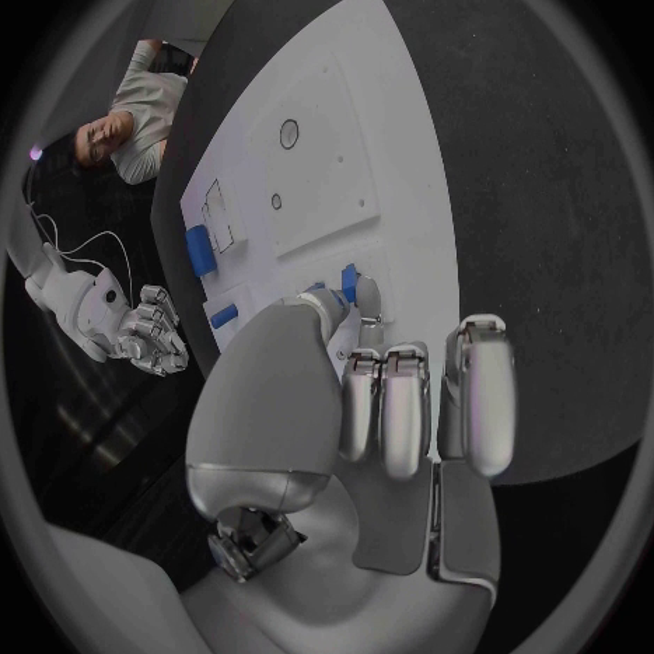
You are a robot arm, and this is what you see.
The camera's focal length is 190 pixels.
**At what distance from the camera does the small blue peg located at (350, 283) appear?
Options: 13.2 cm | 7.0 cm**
13.2 cm

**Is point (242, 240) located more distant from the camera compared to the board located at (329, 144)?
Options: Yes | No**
Yes

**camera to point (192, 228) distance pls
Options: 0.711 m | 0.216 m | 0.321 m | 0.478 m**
0.216 m

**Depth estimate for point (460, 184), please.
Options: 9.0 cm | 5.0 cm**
9.0 cm

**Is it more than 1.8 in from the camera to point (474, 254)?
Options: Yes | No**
Yes

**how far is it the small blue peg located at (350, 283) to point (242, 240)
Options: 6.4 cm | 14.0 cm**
14.0 cm

